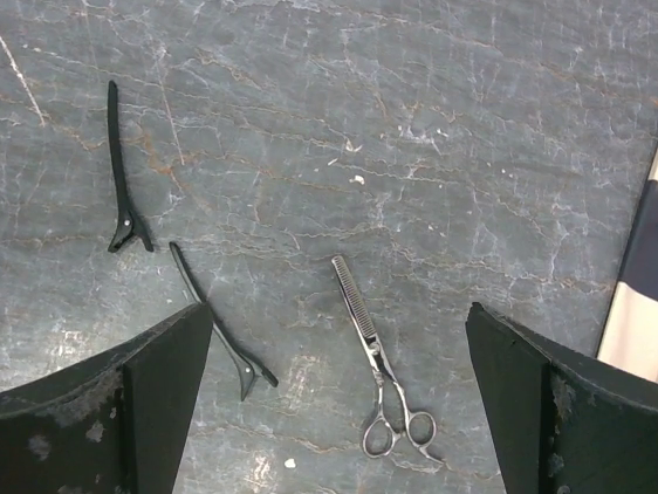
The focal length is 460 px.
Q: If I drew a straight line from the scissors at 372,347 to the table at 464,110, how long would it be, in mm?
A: 196 mm
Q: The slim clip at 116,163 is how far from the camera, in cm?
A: 30.2 cm
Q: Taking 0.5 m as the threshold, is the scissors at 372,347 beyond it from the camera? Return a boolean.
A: false
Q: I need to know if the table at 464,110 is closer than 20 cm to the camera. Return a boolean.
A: false
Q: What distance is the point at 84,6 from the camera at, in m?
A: 0.311 m
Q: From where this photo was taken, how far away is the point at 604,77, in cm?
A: 38.2 cm
